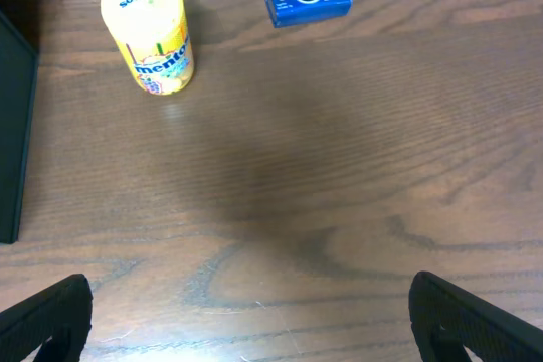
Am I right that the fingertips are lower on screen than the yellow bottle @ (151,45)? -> Yes.
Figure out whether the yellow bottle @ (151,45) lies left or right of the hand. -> Left, I think.
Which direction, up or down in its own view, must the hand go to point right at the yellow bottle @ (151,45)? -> Nudge it up.
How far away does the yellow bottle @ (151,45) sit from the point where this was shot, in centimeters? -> Maybe 23.0 cm.
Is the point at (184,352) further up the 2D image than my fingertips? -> No.
